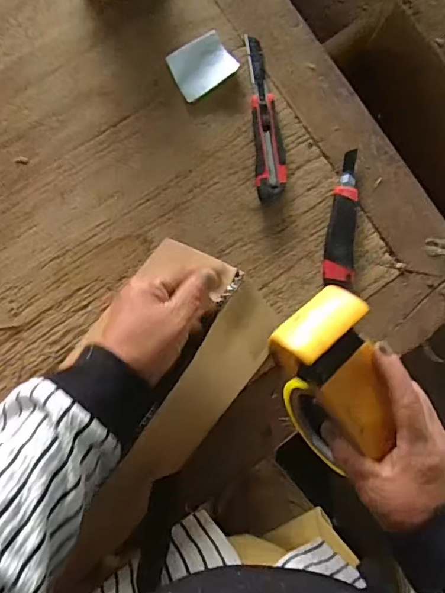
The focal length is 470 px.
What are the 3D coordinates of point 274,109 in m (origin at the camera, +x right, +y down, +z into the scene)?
(0.067, -0.240, 0.600)

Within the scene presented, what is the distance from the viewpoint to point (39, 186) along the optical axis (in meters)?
0.58

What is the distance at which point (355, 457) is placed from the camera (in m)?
0.35

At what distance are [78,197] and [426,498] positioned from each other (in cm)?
48.8

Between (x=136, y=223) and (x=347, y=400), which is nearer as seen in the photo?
(x=347, y=400)

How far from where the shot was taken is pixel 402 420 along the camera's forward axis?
1.097 feet

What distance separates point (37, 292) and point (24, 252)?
2.03 inches

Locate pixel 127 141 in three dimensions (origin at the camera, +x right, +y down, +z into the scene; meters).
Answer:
(-0.120, -0.196, 0.592)

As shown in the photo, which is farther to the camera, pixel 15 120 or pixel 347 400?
pixel 15 120

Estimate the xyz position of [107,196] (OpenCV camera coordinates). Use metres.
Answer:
(-0.144, -0.125, 0.586)

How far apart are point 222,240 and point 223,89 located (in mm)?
192

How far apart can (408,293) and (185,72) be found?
39.8cm

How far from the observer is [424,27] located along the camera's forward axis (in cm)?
125.1

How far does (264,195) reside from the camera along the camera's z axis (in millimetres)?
590

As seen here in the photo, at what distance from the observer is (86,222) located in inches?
22.90

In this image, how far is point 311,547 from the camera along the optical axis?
44.4cm

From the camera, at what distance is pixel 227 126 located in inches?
23.45

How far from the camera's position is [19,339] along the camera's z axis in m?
0.58

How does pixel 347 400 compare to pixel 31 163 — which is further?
pixel 31 163

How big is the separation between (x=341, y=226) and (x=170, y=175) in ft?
0.74

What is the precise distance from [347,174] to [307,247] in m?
0.10
